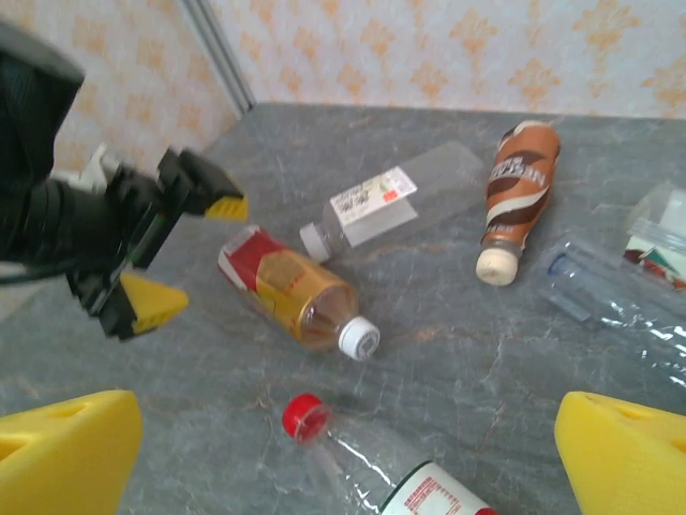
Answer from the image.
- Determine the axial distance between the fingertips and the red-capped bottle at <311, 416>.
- 0.140 m in the pointing direction.
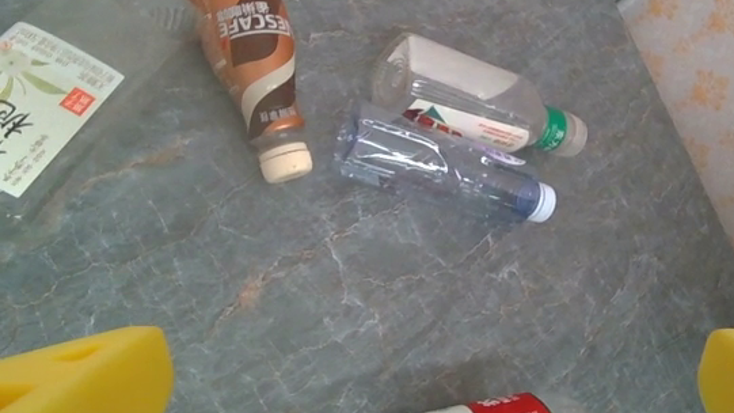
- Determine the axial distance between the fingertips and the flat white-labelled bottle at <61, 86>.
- 0.181 m in the pointing direction.
